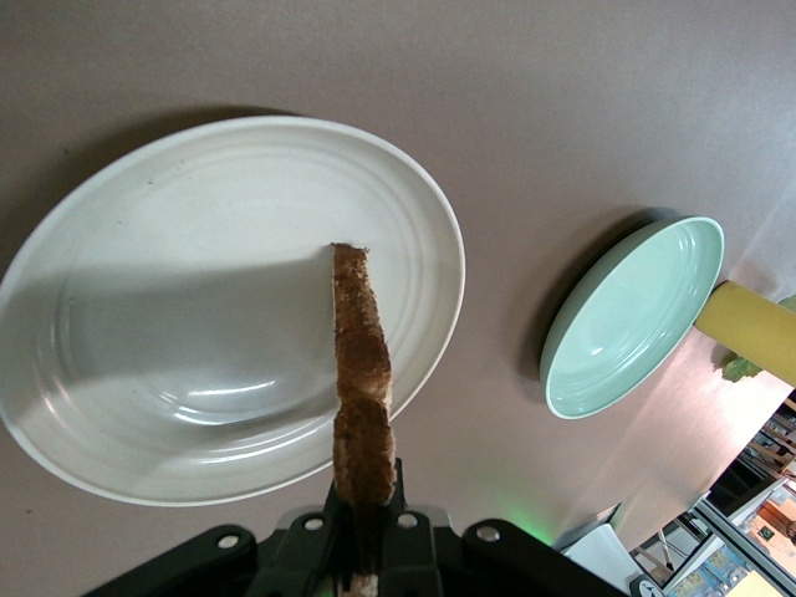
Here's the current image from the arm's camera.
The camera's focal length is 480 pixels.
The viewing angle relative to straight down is 46°.
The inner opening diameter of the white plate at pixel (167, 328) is 19.1 cm.
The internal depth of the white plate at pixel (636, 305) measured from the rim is 2.4 cm.
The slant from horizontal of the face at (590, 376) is 19°.
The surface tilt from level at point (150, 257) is 8°.
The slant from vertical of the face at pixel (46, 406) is 57°.
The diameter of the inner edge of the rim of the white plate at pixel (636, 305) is 18.8 cm.
